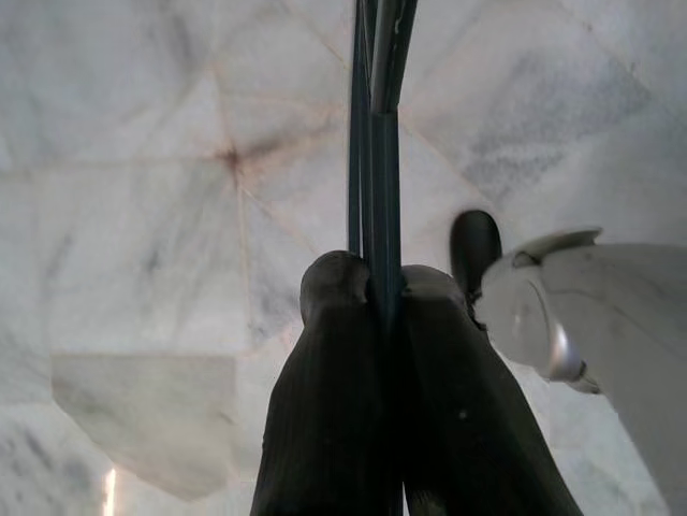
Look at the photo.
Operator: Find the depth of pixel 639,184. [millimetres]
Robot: 589
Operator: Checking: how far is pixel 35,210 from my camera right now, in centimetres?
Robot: 72.7
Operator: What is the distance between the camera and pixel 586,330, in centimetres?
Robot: 21.7
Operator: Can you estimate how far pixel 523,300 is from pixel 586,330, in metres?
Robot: 0.069
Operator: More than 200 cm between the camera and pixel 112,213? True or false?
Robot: False
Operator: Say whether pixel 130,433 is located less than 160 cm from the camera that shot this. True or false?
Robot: True
